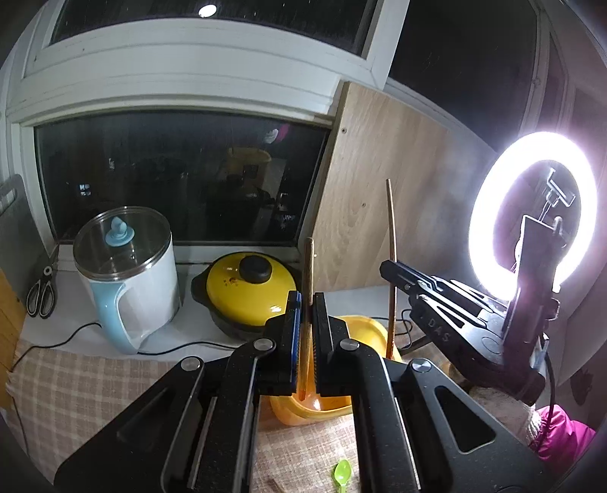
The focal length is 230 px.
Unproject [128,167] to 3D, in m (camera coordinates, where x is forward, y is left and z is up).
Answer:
(0.325, 0.321, 0.133)

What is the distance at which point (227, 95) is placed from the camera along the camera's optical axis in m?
0.27

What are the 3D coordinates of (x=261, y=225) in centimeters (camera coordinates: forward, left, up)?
(50.8, 9.3, 3.1)

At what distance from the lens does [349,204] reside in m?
0.41

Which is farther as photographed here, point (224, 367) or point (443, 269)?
point (443, 269)

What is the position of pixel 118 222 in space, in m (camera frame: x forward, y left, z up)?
(0.244, 0.252, 0.024)

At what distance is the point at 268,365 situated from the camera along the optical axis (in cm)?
7.1

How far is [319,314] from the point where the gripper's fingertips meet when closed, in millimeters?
33

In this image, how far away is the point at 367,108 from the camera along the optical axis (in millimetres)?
326

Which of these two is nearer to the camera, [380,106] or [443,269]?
[380,106]

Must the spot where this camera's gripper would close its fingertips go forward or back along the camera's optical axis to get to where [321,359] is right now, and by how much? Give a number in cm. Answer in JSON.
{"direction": "back", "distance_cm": 5.7}

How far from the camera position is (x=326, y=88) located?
31.0 cm

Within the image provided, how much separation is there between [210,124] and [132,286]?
0.28 meters

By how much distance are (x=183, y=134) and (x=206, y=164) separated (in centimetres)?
7.3

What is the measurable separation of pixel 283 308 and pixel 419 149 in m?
0.39

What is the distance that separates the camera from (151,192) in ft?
1.23

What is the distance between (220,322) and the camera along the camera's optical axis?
1.036 feet

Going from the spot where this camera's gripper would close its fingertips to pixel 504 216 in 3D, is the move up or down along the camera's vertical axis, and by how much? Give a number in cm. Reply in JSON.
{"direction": "up", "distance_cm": 6.4}

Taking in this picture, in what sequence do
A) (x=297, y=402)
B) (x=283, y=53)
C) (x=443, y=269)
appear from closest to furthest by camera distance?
(x=297, y=402) → (x=283, y=53) → (x=443, y=269)

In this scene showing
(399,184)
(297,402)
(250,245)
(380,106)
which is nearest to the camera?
(297,402)

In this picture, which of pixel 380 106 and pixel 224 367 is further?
pixel 380 106

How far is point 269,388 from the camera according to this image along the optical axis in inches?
2.59

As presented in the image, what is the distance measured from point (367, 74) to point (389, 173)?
188mm

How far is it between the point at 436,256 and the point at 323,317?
2.108 ft

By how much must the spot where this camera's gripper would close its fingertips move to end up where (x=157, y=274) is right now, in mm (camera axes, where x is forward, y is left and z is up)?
(135, 196, -12)

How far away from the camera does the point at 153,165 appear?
1.136ft

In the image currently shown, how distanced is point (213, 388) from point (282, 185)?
0.43 m
